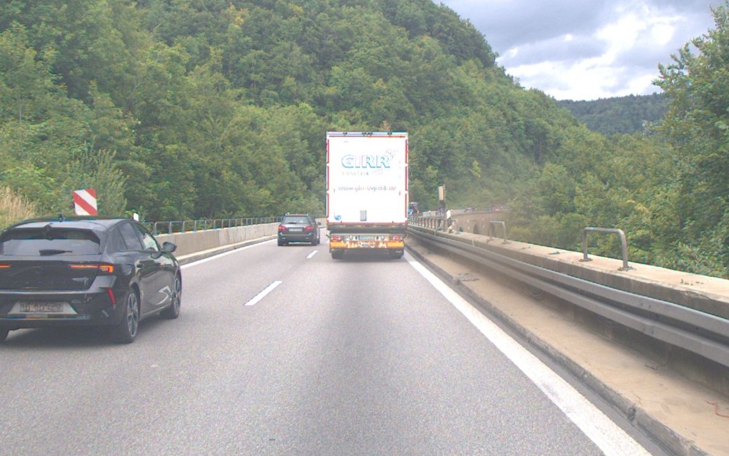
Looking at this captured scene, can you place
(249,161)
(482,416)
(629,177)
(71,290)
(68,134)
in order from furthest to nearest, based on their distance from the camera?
(249,161) > (68,134) > (629,177) > (71,290) > (482,416)

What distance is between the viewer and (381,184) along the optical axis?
29563 millimetres

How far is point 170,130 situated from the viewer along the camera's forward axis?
6211 cm

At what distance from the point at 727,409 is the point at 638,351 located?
2.63 metres

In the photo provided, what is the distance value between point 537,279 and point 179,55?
49390 mm

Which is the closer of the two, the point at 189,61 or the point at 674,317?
the point at 674,317

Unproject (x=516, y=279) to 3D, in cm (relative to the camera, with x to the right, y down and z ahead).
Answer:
(251, 82, 1603)

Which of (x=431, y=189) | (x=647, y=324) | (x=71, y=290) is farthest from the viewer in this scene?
(x=431, y=189)

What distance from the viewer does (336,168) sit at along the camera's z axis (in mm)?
29512

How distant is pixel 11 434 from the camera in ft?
23.5

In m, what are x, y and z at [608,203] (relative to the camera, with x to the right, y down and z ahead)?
(8.23, -0.78, 32.57)

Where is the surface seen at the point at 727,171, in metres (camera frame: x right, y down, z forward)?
(7.59, -1.13, 20.14)

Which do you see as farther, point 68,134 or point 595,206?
point 68,134

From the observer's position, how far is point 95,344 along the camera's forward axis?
10.2 meters

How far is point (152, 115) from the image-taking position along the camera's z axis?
61995 millimetres

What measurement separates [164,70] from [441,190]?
94.4 feet

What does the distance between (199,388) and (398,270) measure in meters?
19.2

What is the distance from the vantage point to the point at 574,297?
11582 mm

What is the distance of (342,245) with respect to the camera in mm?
29825

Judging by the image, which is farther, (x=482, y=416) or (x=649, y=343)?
(x=649, y=343)

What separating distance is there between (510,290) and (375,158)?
12.6 meters

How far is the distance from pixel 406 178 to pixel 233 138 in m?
48.8

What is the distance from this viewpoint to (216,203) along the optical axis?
7517 cm
